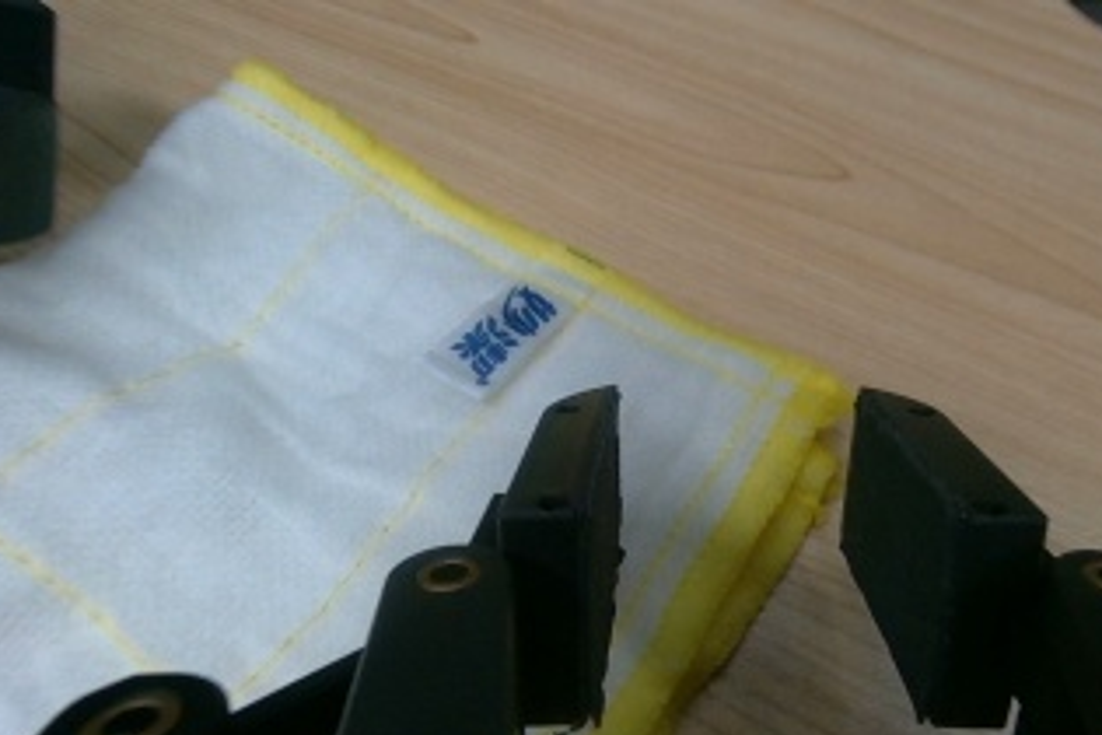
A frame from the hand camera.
The small printed label at pixel <509, 327> length? Write numbers in words.
Two centimetres
What's the straight distance from the small printed label at pixel <509, 327> over to the cloth at pixel <236, 393>? Write numbers in words.
Five centimetres
How far is the cloth at pixel <236, 393> from me, looking through this camera? Write numbers in words.
Thirteen centimetres
